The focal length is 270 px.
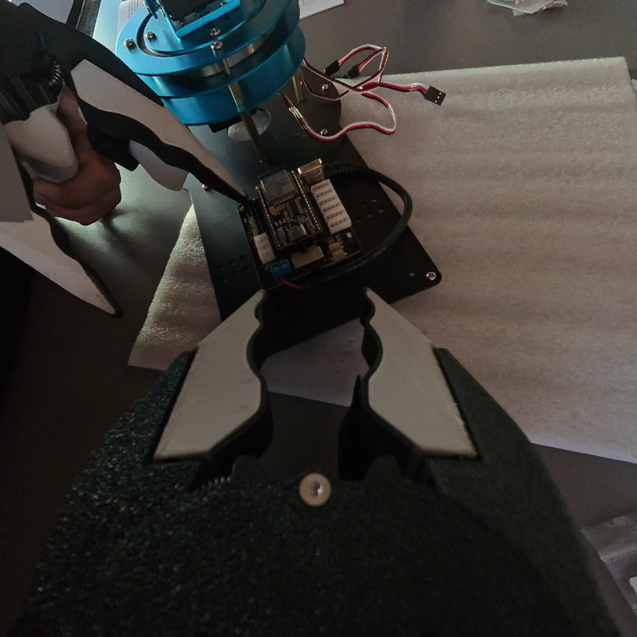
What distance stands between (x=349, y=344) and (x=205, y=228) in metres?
0.14

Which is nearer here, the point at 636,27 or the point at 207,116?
the point at 207,116

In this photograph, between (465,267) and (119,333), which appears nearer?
(465,267)

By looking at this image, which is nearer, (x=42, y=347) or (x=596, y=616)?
(x=596, y=616)

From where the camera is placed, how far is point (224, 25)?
0.509 ft

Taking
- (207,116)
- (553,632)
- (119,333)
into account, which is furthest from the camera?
(119,333)

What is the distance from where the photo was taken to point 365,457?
139 millimetres

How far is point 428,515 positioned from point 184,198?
0.26m

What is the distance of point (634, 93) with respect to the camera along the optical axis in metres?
0.19

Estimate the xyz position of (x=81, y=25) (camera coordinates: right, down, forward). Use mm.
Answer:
(-1849, -2284, 2085)

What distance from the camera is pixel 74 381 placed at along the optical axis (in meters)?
0.18

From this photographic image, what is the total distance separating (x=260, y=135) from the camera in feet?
0.73

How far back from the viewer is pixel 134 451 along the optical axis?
0.203 feet

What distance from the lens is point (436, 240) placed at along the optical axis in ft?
0.57

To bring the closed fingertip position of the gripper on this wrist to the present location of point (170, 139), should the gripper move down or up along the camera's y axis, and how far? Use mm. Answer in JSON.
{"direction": "up", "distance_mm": 87}

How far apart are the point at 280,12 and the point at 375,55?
11.9 centimetres

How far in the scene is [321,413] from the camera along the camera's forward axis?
5.92 inches

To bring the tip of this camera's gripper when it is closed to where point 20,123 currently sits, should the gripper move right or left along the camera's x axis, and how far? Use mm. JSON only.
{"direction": "left", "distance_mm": 158}

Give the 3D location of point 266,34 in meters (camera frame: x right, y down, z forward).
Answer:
(-0.030, -0.167, 0.157)

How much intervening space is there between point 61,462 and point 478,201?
0.31m

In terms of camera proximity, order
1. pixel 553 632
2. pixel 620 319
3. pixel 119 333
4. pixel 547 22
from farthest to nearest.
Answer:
pixel 547 22 → pixel 119 333 → pixel 620 319 → pixel 553 632

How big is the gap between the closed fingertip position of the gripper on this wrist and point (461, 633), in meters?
0.13

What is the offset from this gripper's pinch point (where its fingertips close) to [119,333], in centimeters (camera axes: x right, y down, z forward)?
(-14.2, 2.6, 4.0)

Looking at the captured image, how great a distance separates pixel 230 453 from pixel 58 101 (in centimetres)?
22.4

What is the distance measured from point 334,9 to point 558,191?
318mm

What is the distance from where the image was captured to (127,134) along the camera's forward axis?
156 millimetres

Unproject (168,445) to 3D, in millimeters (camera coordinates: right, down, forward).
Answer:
(-35, 30, 63)
